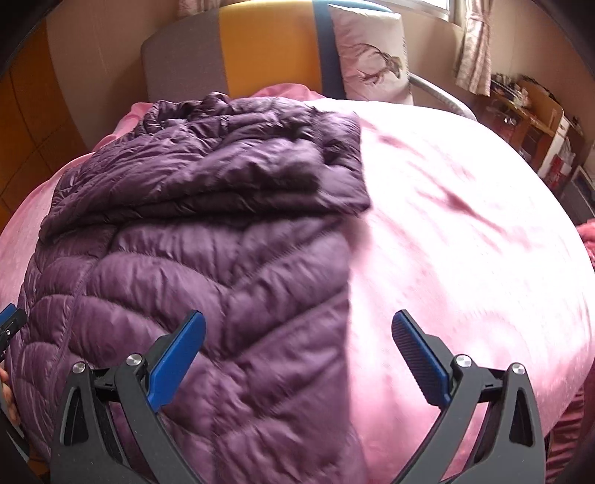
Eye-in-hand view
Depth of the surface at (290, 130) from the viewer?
20.1 centimeters
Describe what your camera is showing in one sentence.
A purple quilted jacket lies partly folded on a bed with pink bedding, with blue-padded gripper fingers in the foreground and a striped headboard and a pillow behind.
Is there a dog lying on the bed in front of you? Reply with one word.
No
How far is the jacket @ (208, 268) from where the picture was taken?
14.4 centimeters
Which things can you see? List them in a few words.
Purple quilted jacket, pink bedding, headboard, pillow, curtains, grippers
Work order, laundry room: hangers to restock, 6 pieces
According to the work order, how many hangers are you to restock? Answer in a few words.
6 pieces
